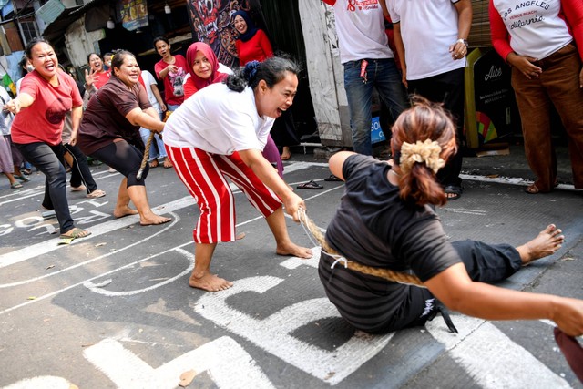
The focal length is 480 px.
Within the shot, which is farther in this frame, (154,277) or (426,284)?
(154,277)

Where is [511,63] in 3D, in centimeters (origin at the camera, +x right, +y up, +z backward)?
(175, 104, -384)

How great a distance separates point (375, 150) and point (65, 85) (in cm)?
365

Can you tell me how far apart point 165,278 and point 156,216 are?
1528mm

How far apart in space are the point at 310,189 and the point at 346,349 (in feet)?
9.74

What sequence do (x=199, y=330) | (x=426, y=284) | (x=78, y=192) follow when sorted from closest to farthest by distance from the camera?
(x=426, y=284)
(x=199, y=330)
(x=78, y=192)

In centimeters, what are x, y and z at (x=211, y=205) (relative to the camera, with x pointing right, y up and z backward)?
(-53, -7, -324)

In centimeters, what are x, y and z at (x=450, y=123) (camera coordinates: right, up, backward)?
(60, 27, -183)

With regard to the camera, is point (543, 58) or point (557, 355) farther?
point (543, 58)

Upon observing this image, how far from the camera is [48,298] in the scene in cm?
351

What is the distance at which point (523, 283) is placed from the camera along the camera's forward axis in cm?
266

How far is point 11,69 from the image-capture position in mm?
19891

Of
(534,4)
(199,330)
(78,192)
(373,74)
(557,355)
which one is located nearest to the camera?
(557,355)

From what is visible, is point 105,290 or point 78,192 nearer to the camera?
point 105,290

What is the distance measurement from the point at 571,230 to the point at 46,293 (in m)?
3.74

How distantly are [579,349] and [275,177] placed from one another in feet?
5.41

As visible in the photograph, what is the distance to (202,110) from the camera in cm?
308

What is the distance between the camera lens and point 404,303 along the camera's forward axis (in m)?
2.31

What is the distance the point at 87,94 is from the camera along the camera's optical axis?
826 centimetres

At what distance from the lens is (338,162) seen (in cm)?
236

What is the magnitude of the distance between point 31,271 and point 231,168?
211cm

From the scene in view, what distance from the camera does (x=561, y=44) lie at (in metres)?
3.52

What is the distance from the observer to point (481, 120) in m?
5.36
